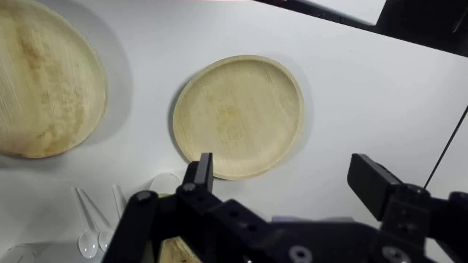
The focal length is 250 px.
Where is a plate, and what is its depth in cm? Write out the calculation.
Location: (240, 116)
Edges: (180, 152), (297, 82)
Apparent span = √((297 − 180)² + (152 − 82)²) = 136 px
Actual span ≈ 25.7 cm
Depth = focal length × actual span ÷ apparent span = 250 × 25.7 ÷ 136 = 47.2 cm
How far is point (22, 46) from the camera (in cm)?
38.9
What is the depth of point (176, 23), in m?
0.41
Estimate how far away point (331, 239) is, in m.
0.08
